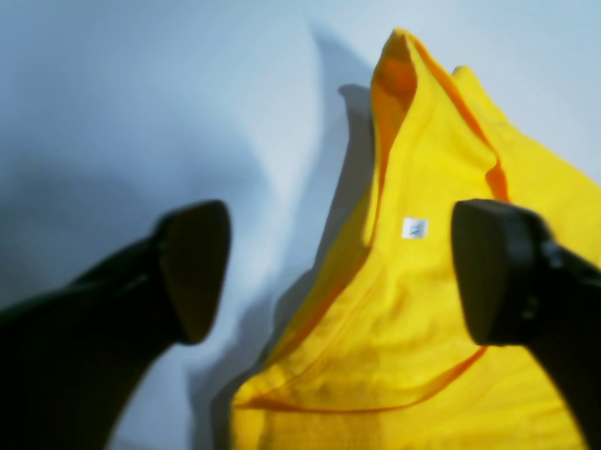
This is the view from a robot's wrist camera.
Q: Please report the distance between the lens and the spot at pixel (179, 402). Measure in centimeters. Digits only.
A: 16.4
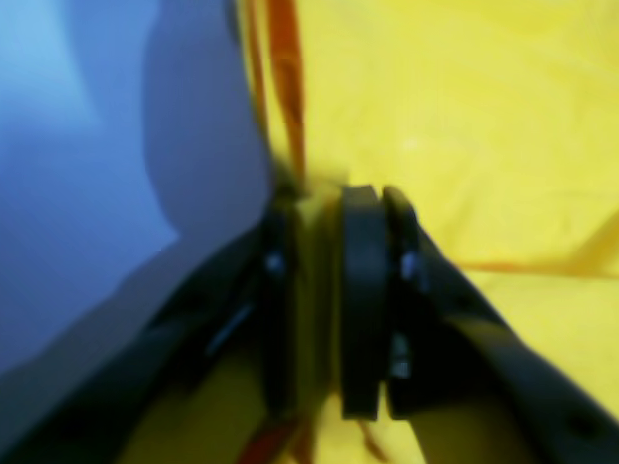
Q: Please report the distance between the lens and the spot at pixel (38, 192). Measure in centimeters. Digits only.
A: 14.2
